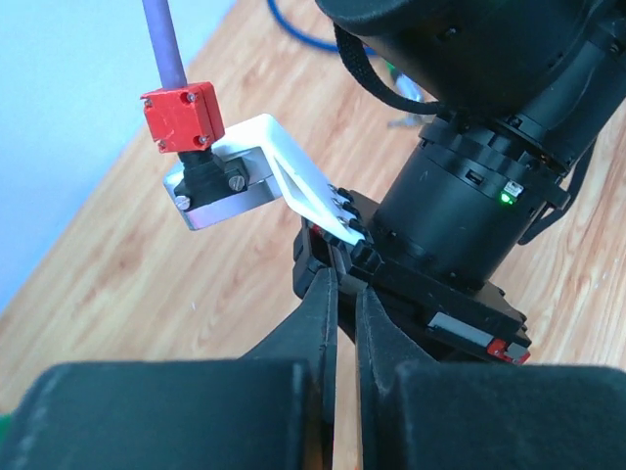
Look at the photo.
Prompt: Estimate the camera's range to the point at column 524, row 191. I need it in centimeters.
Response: Approximately 14.5 centimeters

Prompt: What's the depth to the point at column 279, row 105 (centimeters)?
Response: Approximately 58.1 centimeters

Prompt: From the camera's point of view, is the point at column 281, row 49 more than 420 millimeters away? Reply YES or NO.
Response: YES

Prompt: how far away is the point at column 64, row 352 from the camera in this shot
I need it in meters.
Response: Approximately 0.537 meters

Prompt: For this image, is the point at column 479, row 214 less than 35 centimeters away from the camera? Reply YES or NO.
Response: YES

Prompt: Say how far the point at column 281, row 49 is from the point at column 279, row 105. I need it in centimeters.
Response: Approximately 11.4 centimeters

